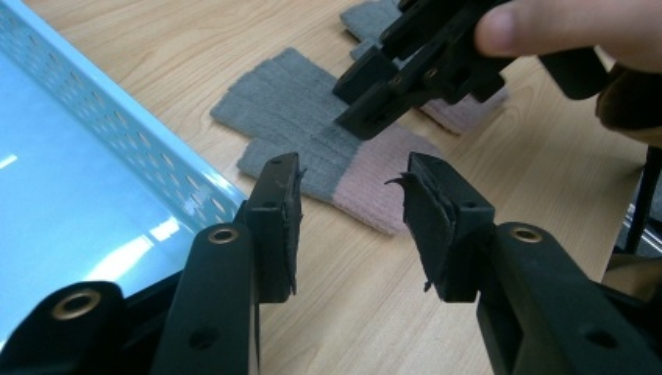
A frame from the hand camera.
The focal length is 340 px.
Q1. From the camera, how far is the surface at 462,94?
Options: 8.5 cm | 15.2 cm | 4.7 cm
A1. 15.2 cm

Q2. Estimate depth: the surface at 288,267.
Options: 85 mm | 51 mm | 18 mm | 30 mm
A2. 85 mm

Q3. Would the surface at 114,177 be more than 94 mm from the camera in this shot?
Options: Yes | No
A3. Yes

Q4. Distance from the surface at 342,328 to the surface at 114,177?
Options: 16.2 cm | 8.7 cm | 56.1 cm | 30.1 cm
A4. 16.2 cm

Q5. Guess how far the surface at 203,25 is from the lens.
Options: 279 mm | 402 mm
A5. 279 mm

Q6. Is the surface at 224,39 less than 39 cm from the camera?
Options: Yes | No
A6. Yes

